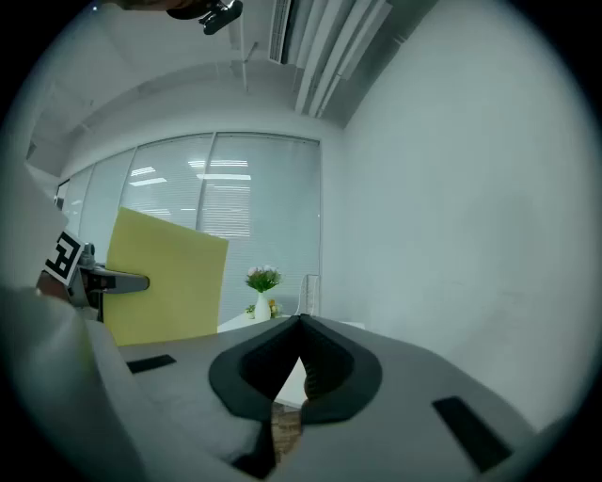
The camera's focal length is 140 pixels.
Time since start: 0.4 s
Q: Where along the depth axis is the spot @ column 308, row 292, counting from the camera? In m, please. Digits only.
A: 0.780
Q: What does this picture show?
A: It shows a fisheye view from a gripper in a pale room, with another gripper holding a yellow sheet on the left and a vase of flowers in the background.
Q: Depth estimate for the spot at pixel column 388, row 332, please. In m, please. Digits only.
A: 0.733
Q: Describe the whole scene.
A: A wide, round fisheye view shows a room with a plain pale wall on the right and large windows or glass panels with blinds at the back. A gripper with dark fingers fills the bottom, and on the left another gripper holds up a flat yellow sheet. In the background, a white vase of flowers stands on a white surface.
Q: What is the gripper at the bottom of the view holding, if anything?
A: Nothing that can be seen.
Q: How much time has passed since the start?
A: 0.4 s
